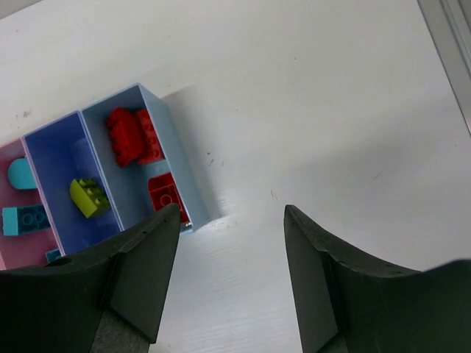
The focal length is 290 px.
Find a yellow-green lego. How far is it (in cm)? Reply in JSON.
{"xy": [89, 198], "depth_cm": 34.4}
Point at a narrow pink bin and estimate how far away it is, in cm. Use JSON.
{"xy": [22, 250], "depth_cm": 34.2}
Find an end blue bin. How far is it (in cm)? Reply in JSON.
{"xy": [59, 154], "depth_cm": 35.8}
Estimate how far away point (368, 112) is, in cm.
34.0
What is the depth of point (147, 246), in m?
0.101
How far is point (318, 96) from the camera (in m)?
0.348
